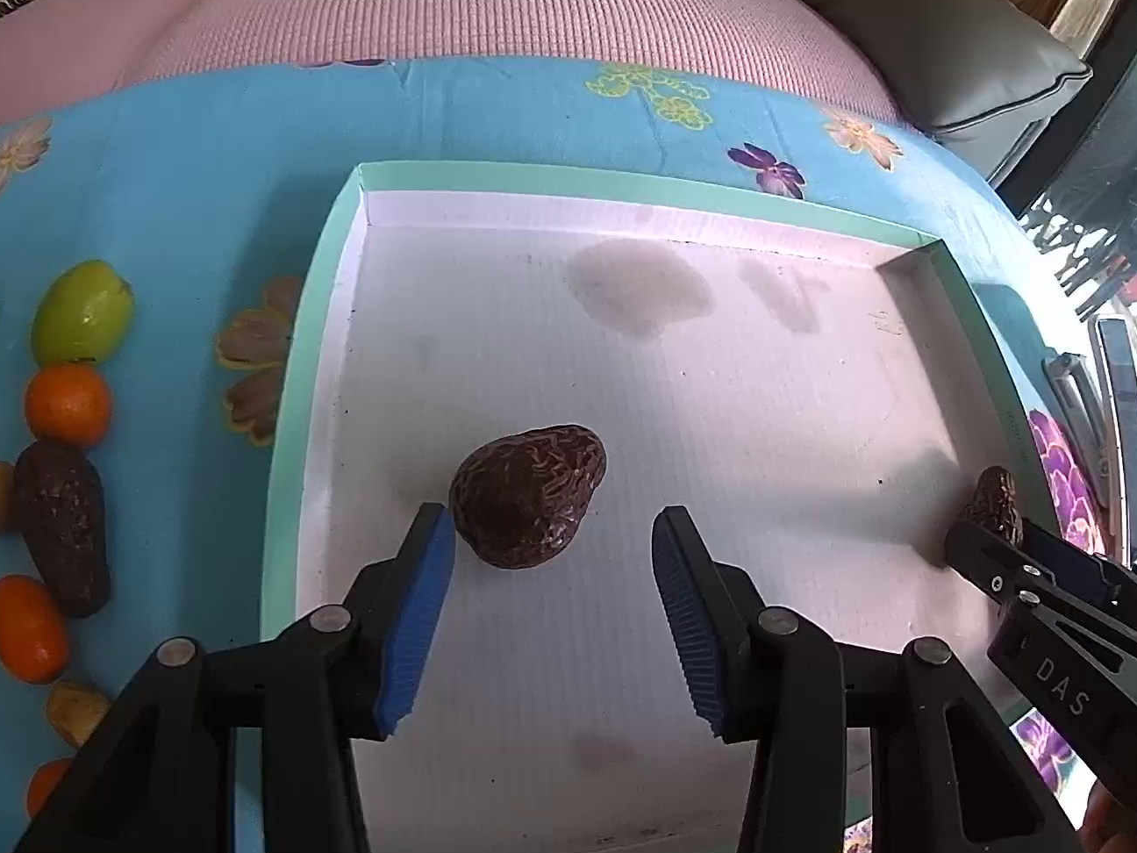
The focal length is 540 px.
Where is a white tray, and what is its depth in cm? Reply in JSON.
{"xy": [799, 384], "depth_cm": 19.5}
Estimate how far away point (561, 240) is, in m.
0.211
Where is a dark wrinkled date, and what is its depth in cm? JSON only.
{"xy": [521, 491], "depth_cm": 12.9}
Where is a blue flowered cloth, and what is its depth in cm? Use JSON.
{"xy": [204, 182], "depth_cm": 20.6}
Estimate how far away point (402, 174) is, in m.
0.184
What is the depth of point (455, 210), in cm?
19.9
